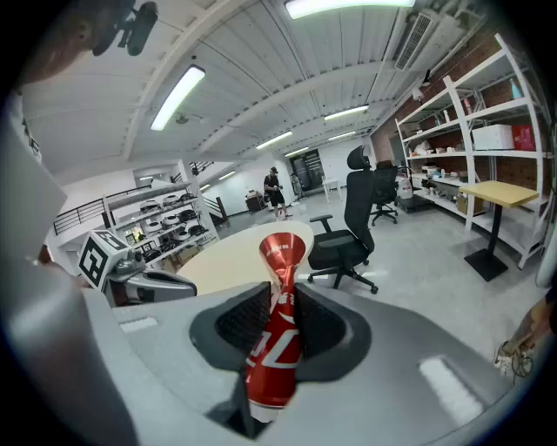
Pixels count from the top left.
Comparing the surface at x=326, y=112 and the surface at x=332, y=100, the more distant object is the surface at x=326, y=112.
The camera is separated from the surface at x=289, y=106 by 245 cm.
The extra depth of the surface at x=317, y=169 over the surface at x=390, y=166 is 311 cm.
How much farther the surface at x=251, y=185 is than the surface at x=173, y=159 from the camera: 250 cm.
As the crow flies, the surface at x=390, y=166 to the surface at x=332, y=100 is 219 cm.
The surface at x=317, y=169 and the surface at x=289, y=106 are 283 cm apart.
